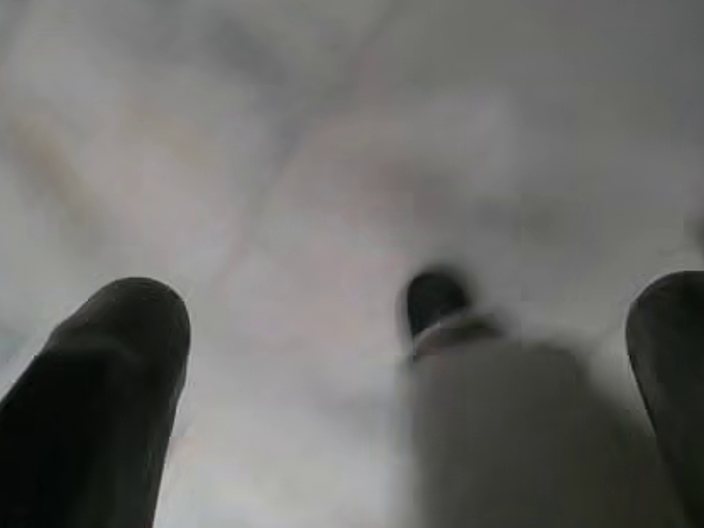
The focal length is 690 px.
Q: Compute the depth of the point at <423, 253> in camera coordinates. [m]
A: 0.603 m
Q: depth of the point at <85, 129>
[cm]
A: 61.8 cm
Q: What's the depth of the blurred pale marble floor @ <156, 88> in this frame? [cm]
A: 60.8 cm
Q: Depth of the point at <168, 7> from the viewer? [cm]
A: 60.1 cm
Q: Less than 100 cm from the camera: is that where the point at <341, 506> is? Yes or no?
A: yes
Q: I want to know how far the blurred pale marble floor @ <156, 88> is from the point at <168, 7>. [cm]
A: 7.1 cm
